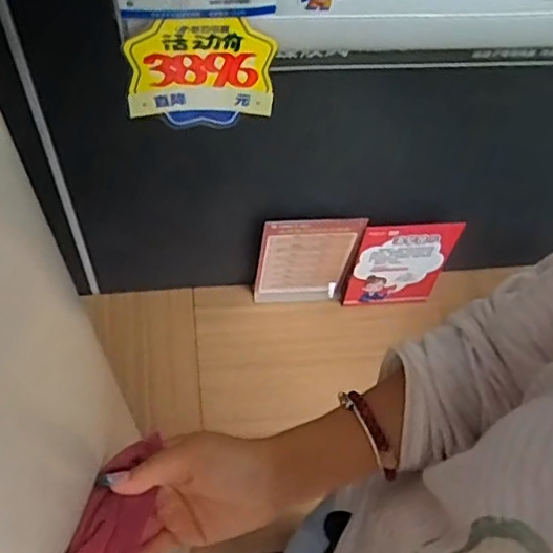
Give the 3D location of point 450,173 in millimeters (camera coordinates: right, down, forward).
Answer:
(311, -184, 1103)

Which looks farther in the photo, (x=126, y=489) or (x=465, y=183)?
(x=465, y=183)

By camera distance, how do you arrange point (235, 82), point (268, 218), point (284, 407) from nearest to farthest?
point (235, 82), point (268, 218), point (284, 407)

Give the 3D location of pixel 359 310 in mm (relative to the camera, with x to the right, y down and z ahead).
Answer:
(205, 83, 1516)

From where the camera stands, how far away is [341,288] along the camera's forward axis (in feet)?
4.87

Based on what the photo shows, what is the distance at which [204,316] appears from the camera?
148.4 cm

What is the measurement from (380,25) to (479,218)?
71.9 cm

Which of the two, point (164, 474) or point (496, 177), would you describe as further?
point (496, 177)

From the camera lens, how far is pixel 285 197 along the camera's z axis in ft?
4.00

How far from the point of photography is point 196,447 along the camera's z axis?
38.5cm

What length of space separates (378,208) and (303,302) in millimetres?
382

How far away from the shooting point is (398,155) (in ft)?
3.48

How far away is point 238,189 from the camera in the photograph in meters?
1.20

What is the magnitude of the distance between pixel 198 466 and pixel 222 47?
415 millimetres

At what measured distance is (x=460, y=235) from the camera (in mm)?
1334

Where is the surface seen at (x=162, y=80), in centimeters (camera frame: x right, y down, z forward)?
(-11.9, -20.4, 62.8)

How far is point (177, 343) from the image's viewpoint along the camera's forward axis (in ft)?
4.73

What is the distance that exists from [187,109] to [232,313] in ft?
2.87

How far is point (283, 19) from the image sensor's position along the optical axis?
59.8cm

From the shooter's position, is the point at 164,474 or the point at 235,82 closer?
the point at 164,474

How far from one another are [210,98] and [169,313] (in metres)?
0.89

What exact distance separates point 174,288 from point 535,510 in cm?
129.4

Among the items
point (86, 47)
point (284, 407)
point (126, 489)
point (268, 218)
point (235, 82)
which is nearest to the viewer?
point (126, 489)
